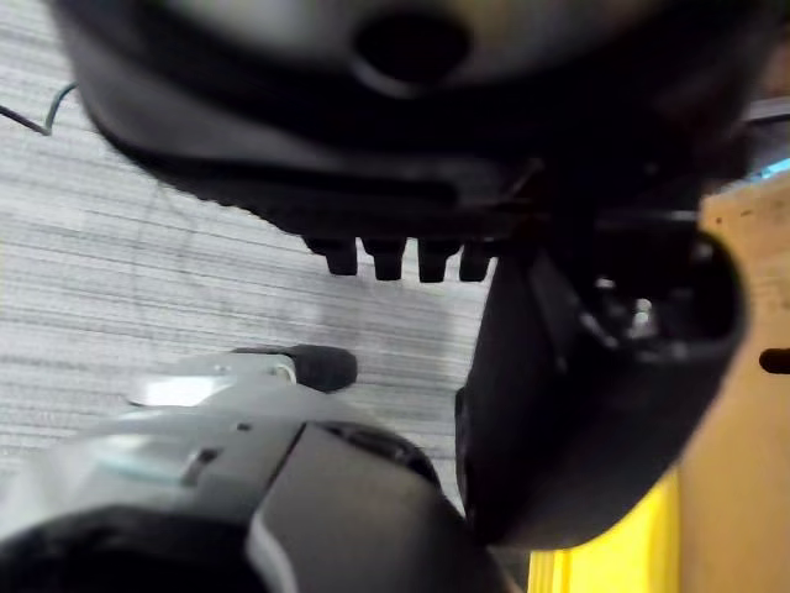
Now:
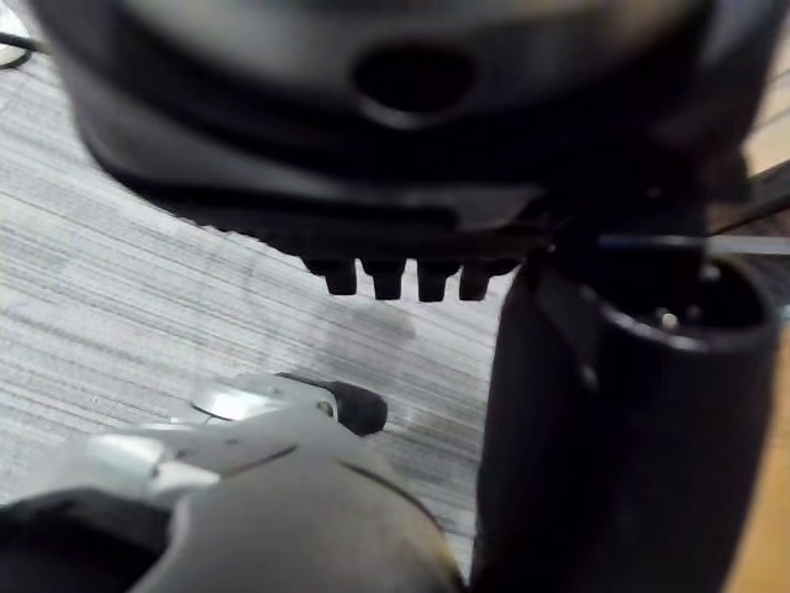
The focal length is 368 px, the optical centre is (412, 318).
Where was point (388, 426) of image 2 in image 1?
[360, 377]
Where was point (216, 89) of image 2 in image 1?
on the gripper
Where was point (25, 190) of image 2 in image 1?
out of view
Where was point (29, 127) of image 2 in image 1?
out of view
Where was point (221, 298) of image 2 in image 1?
[152, 285]
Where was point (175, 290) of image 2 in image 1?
[100, 287]
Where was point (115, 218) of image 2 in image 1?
[14, 222]
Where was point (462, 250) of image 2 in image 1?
on the gripper
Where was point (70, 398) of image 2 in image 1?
[21, 420]
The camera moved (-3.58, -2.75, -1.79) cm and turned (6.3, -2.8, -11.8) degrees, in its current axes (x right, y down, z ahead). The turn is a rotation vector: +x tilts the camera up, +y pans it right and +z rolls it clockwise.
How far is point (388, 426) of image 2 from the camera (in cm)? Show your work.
Match in image 1: (360, 377)
Lens distortion: small
Corrected for the turn = (360, 377) rotated by (-6.3, 2.8, 11.8) degrees = (362, 408)
Disparity in x = 362 - 388 = -26 px
Pixels from centre = 362 - 412 = -50 px
Depth = (focal length · move right - pixels from centre · move ahead) / disparity = (368 · (-3.58) - (-50) · (-1.79)) / (-26) = (-1317.44 - 89.5) / (-26) = -1406.94 / (-26) = 54.1 cm
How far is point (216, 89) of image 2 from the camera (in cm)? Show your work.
Match in image 1: it moves with the camera, so can't triangulate
Estimated depth ≈ 4.4 cm
